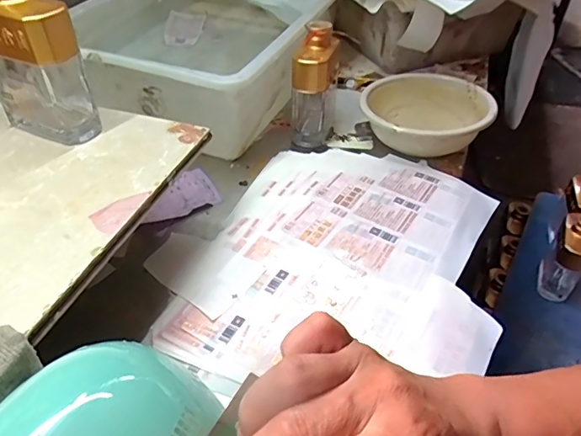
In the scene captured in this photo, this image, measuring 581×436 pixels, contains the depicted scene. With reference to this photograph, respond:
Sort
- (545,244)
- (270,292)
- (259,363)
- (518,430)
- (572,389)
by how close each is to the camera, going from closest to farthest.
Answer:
1. (518,430)
2. (572,389)
3. (259,363)
4. (270,292)
5. (545,244)

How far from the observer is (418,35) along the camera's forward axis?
0.771m

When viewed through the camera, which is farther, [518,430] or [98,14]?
[98,14]

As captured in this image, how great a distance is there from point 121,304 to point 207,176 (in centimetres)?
21.8

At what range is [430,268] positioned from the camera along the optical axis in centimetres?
54.8

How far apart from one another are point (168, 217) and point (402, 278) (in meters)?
0.303

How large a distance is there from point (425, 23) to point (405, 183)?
0.266 meters

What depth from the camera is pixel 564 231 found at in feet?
2.976

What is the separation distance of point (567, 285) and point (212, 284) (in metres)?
0.706

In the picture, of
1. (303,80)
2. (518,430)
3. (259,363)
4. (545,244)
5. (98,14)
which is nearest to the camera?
(518,430)

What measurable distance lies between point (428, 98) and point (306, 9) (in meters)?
0.256

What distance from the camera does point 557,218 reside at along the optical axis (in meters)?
1.030

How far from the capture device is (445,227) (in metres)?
0.600

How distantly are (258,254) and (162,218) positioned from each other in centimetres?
14.5

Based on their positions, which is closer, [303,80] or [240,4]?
[303,80]

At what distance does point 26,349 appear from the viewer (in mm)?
307

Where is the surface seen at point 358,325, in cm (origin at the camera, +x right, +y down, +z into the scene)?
(6.9, 10.9, 48.8)

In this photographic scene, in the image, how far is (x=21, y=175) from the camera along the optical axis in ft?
1.565

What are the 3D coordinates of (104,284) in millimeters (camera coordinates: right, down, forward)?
(-214, 77, 555)

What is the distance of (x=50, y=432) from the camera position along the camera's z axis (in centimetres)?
24.3

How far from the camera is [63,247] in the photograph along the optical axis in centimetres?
40.7

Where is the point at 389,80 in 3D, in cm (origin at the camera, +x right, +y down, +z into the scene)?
(15.8, -22.0, 77.1)

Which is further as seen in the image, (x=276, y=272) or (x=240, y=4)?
(x=240, y=4)
